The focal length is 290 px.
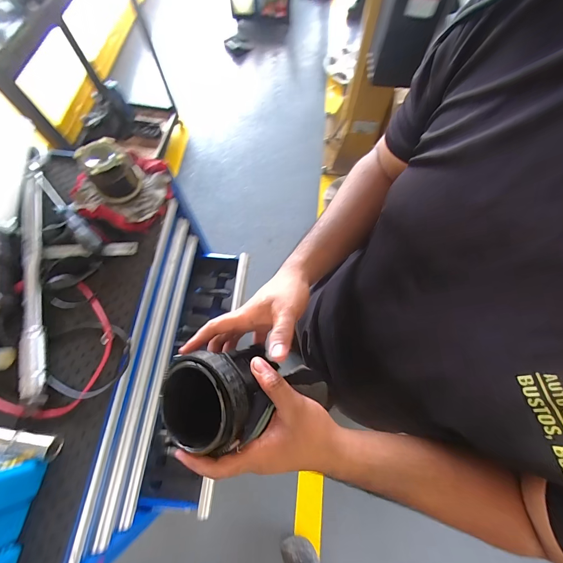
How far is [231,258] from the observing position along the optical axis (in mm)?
837

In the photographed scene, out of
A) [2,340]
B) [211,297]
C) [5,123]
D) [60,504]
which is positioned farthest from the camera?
[5,123]

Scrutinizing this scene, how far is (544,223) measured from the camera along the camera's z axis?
17.7 cm

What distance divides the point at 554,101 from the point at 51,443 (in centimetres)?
60.7

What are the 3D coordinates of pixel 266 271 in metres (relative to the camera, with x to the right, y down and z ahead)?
(-0.076, -0.049, 1.505)

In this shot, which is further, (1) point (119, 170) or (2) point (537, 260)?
(1) point (119, 170)

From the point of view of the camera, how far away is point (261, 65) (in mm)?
2257

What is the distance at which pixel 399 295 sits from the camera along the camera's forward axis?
0.941 feet

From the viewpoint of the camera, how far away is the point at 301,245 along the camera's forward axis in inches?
14.98

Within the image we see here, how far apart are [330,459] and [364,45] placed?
1.873 meters

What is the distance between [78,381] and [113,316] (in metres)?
0.101

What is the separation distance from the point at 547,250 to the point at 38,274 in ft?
2.051

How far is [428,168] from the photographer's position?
0.243 meters

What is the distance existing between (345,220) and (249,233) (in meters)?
1.175

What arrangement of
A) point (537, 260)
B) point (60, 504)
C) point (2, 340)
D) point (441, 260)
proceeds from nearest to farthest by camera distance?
point (537, 260) < point (441, 260) < point (60, 504) < point (2, 340)

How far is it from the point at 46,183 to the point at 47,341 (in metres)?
0.274

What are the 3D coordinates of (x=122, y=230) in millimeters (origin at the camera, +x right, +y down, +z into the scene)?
(-265, -85, 502)

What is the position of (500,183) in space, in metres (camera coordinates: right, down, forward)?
(0.153, -0.069, 0.197)

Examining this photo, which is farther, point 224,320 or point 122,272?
point 122,272

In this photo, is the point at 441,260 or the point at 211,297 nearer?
the point at 441,260

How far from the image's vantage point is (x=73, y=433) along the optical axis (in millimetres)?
415

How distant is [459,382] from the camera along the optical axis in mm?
234

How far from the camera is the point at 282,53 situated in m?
2.287
